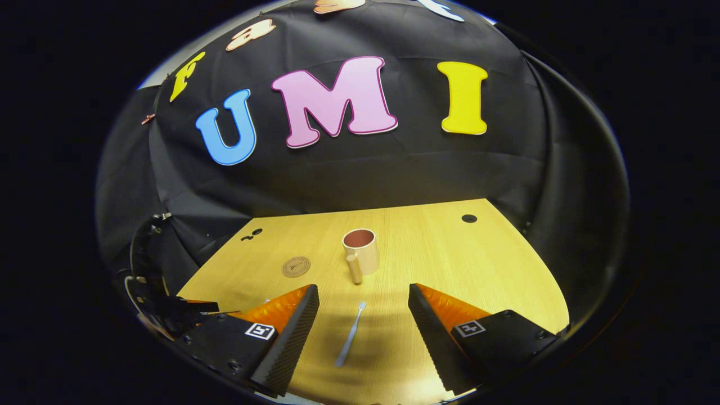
Which has more distance from the camera: the point at column 430, row 218 or the point at column 399, row 89?
[1] the point at column 430, row 218 [2] the point at column 399, row 89
Answer: [1]
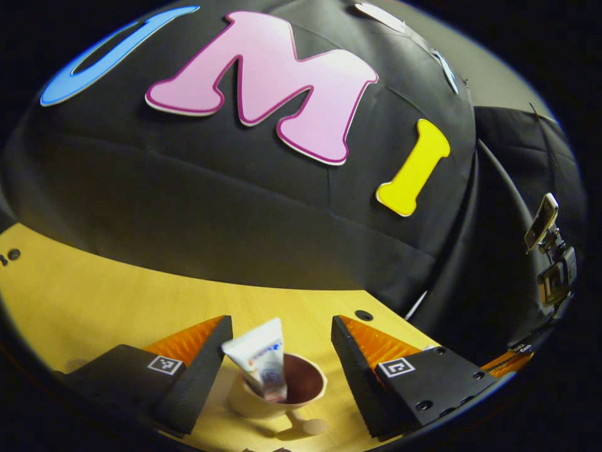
Which has more distance from the camera: the point at column 393, row 195 or the point at column 314, row 105?
[1] the point at column 393, row 195 [2] the point at column 314, row 105
Answer: [1]
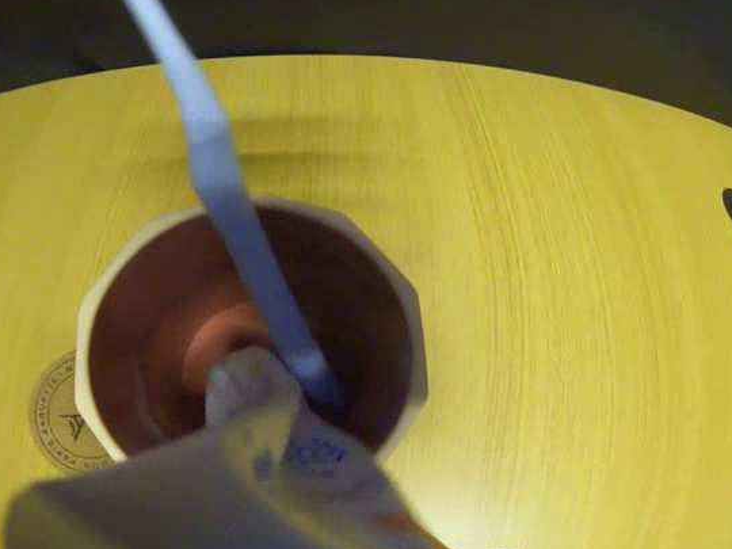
Which has more distance from the camera: the point at column 481, row 530 or the point at column 227, row 92?
[1] the point at column 227, row 92 [2] the point at column 481, row 530
Answer: [1]
